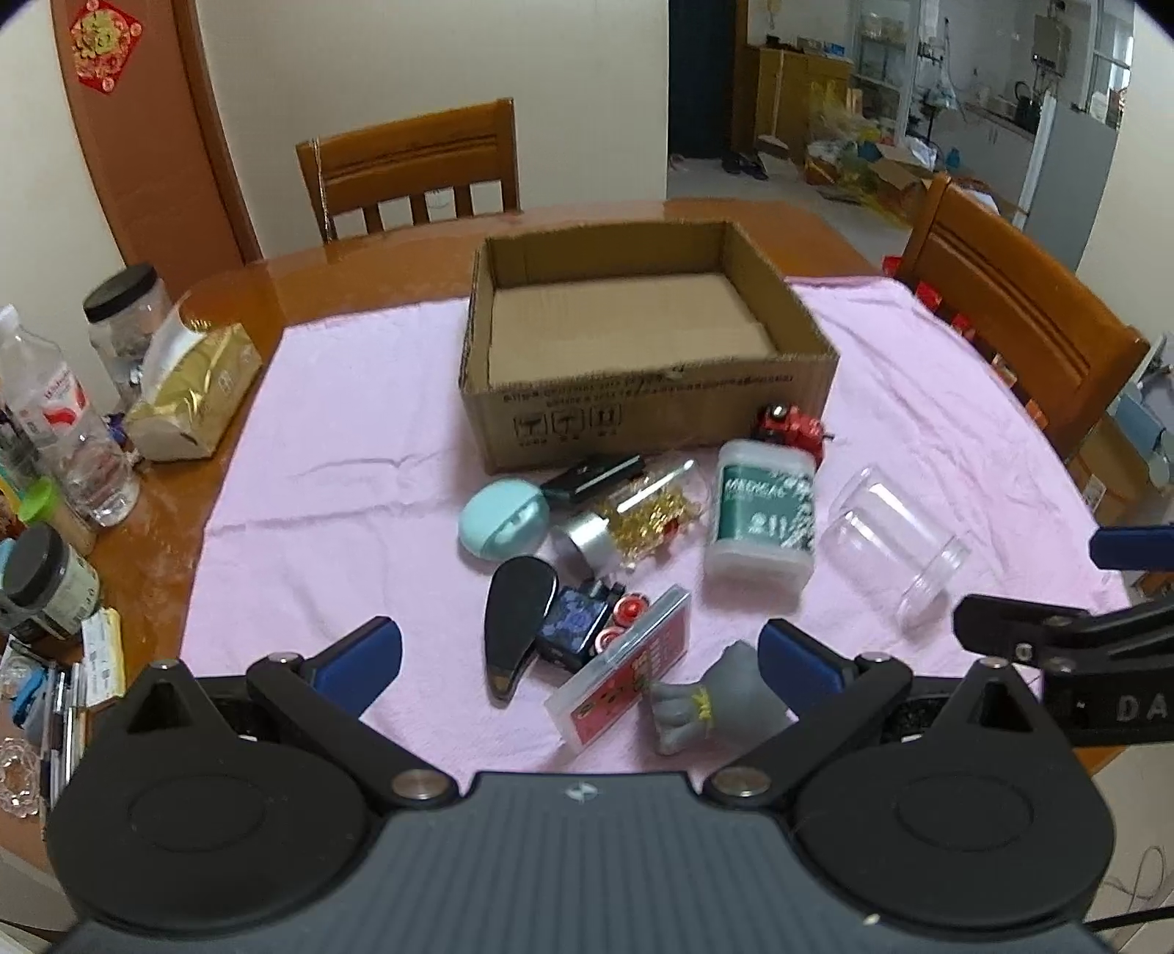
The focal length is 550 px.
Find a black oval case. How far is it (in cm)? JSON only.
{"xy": [518, 623], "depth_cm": 29.5}
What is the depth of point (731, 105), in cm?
307.4
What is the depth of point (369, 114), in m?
1.618
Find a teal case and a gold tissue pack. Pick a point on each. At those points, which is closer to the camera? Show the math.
Teal case: at (503, 524), depth ≈ 32.8 cm
Gold tissue pack: at (196, 390), depth ≈ 39.0 cm
Compare the depths: 32.8 < 39.0
Answer: teal case
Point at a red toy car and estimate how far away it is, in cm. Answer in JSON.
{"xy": [793, 428], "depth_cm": 33.2}
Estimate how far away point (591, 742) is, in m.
0.261
